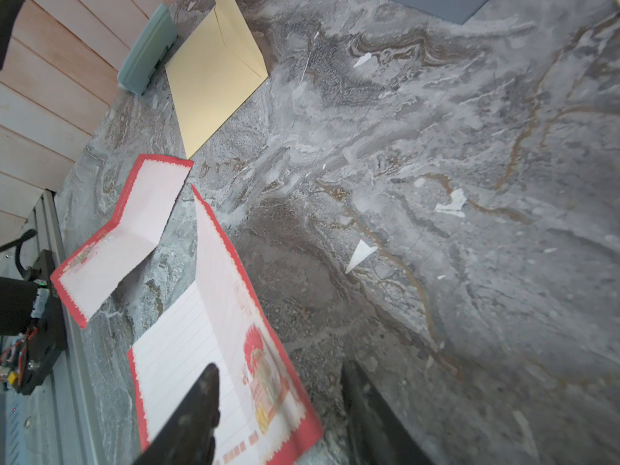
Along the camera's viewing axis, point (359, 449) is 8.4 centimeters out.
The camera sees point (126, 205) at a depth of 28.9 centimeters.
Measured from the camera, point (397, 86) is 16.8 centimeters away.
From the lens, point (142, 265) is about 23.8 centimeters away.
